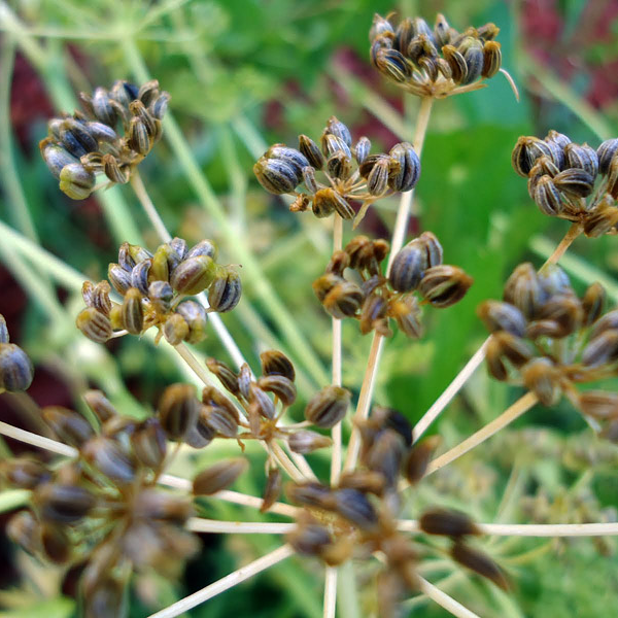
the cluster of ribbed seeds seen at <574, 346> to the brown seed seen at <218, 476> dist (cm):
2.4
the seed cluster seen at <380, 511> to the pale stem seen at <378, 339> dist (cm):
1.5
the surface at <461, 71> to the surface at <27, 474> dist (cm):
4.4
the surface at <551, 183> to the surface at <86, 123> dist (cm):
3.7
the seed cluster seen at <380, 511> depth value (cm):
5.2
